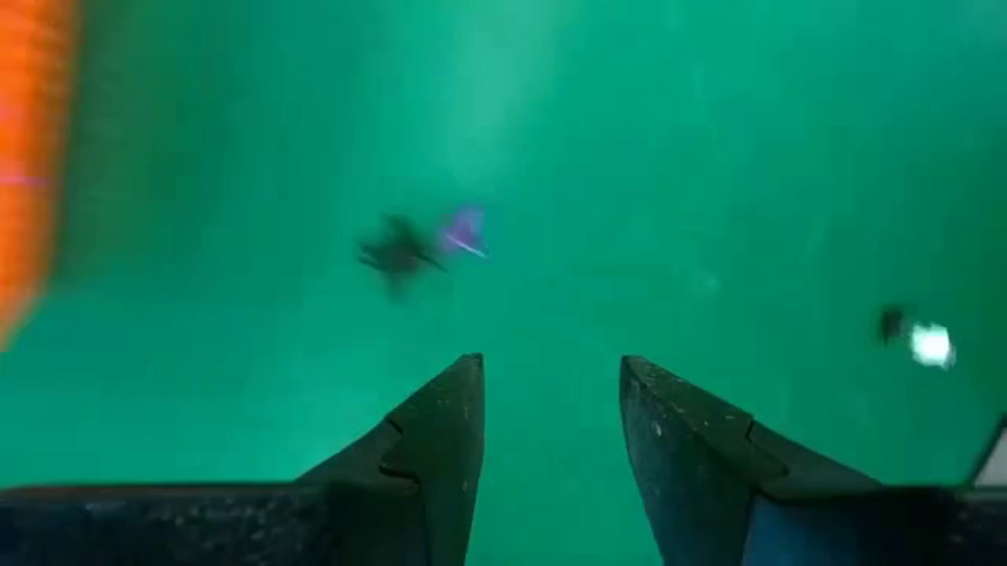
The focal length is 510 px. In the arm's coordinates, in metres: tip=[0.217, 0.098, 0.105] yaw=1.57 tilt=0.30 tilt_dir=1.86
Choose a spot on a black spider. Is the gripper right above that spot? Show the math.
Black spider: pixel (395, 250)
Going straight down, the gripper lands at: (457, 266)
Gap right in the image ≈ -0.025 m
Gap up in the image ≈ 0.009 m
Image right, in the arm's axes = (cos(yaw), sin(yaw)) = (cos(1.57), sin(1.57)) = (0.001, 1.000)
Image up, in the arm's axes = (-sin(yaw), cos(yaw)) = (-1.000, 0.001)
Move = gap right * image right + gap up * image up = -0.025 * (0.001, 1.000) + 0.009 * (-1.000, 0.001) = (-0.009, -0.025) m
New position = tip + move = (0.217, 0.098) + (-0.009, -0.025) = (0.208, 0.073) m
Distance to move = sqrt((-0.009)^2 + (-0.025)^2) = 0.027 m
Lined up (within 0.02 m)? 0.027 >= 0.02, so no
